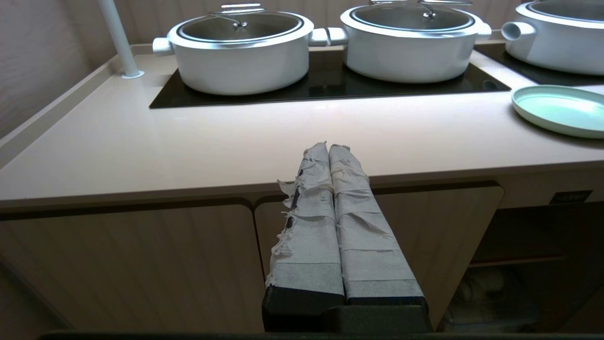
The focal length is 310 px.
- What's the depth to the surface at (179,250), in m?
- ~0.511 m
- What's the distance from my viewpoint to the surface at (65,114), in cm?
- ~65.2 cm
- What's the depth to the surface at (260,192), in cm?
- ~47.1 cm
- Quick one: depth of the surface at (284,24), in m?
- ~0.817 m
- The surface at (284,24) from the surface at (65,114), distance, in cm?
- ~55.3 cm
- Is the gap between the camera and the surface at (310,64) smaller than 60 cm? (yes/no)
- no
